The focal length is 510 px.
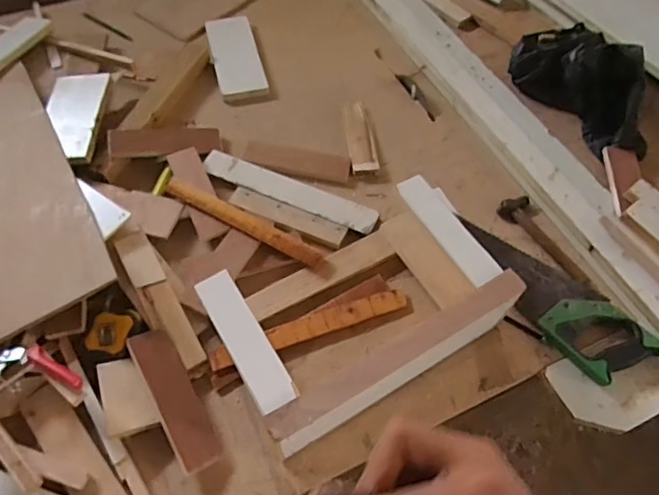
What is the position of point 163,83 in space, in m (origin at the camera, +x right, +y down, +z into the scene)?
(-0.335, -0.332, 1.031)

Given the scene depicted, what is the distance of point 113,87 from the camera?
3.294 feet

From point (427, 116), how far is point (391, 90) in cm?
9.7

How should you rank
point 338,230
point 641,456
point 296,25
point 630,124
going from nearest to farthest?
1. point 338,230
2. point 630,124
3. point 296,25
4. point 641,456

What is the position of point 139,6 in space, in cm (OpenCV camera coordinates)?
(-44.6, -56.5, 119.8)

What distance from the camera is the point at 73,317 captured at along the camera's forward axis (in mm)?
720

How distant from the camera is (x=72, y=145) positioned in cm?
86.9

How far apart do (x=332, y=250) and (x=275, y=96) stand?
1.270ft

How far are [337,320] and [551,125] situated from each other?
598 millimetres

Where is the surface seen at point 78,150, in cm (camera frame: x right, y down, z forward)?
(-42.5, -16.5, 86.6)

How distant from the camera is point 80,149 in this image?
34.13 inches

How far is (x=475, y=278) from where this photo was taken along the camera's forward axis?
0.669 m

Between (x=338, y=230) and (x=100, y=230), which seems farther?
(x=338, y=230)

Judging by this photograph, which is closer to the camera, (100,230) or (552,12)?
(100,230)

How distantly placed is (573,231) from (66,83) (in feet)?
3.122

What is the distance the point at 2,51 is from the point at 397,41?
31.63 inches

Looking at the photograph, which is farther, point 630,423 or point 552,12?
point 552,12

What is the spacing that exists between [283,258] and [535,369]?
40.5 cm

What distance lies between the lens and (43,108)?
926 millimetres

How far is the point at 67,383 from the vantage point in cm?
62.9

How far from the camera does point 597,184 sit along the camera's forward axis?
0.898 m

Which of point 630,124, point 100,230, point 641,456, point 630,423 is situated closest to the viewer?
point 630,423

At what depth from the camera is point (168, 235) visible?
2.708 feet
